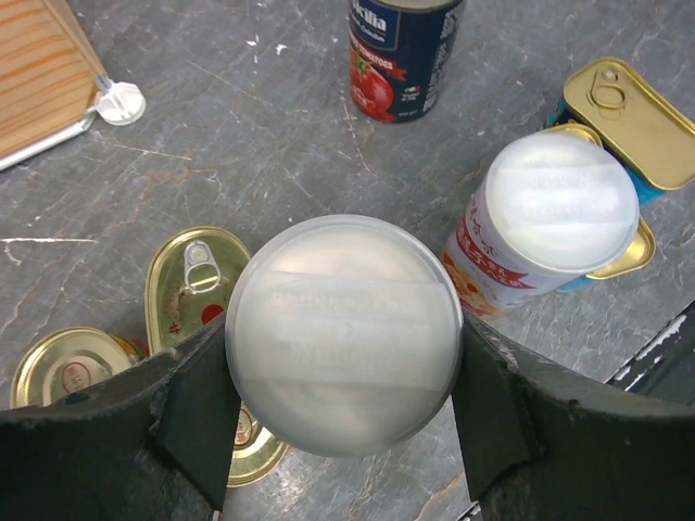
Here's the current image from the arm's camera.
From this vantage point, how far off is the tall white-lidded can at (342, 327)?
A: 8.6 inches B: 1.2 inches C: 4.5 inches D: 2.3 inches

C

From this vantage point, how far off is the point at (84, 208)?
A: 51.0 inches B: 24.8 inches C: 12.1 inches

C

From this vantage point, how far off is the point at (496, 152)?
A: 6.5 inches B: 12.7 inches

B

